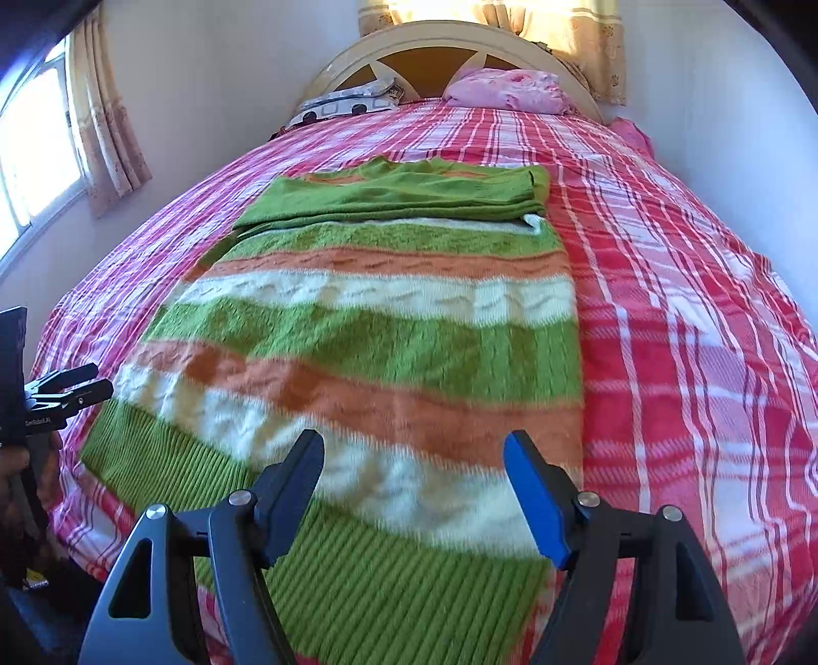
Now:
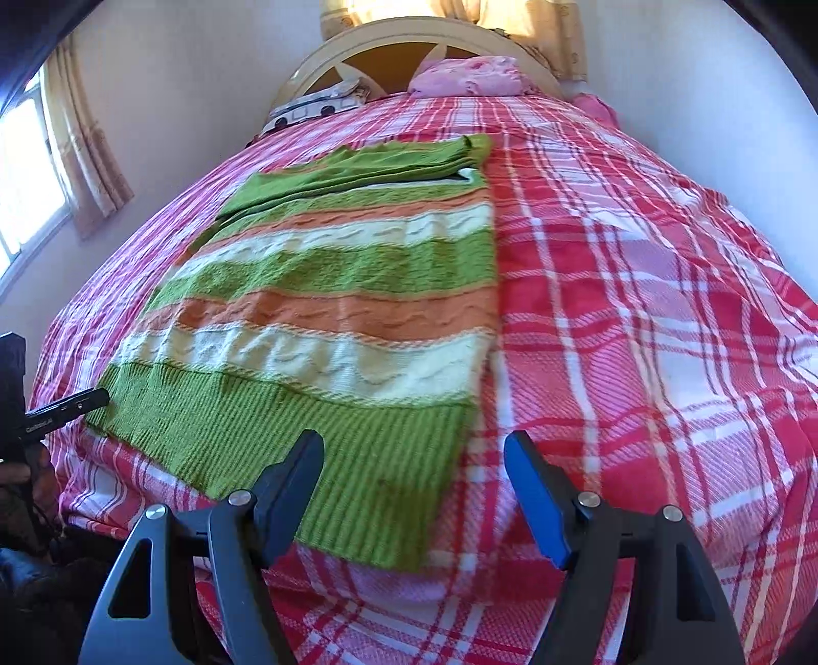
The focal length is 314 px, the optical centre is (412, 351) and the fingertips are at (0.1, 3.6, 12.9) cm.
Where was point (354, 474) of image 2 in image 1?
[421, 626]
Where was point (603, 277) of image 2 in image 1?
[680, 392]
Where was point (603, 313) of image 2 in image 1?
[679, 443]
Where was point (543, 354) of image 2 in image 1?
[619, 491]
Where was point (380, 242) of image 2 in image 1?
[442, 315]
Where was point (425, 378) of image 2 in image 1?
[501, 521]
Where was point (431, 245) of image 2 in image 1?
[507, 333]
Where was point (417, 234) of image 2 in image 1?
[488, 310]
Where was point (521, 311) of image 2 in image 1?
[604, 438]
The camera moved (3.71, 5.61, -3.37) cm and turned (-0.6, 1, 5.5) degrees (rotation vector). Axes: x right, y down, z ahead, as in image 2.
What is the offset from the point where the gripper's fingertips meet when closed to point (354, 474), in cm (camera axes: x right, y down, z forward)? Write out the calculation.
Match in image 1: (421, 626)
Lens distortion: too large to triangulate
Depth by eye ≈ 12.6 cm
Right of the camera ≈ -2.5 cm
Down from the camera ≈ 5.3 cm
Offset = (right, down, depth) - fingertips = (-2.5, 5.3, 12.6) - (0.1, 3.6, 12.9) = (-2.6, 1.7, -0.3) cm
If I closed now, would that point be between the fingertips? maybe
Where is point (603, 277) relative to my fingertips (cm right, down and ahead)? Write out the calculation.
Match in image 1: (680, 392)
Lens distortion: too large to triangulate
Depth by eye ≈ 17.3 cm
Right of the camera ≈ 12.4 cm
Down from the camera ≈ -4.8 cm
Offset = (right, down, depth) - fingertips = (12.4, -4.8, 17.3) - (0.1, 3.6, 12.9) = (12.3, -8.4, 4.4) cm
If I closed now, would that point be between the fingertips? no
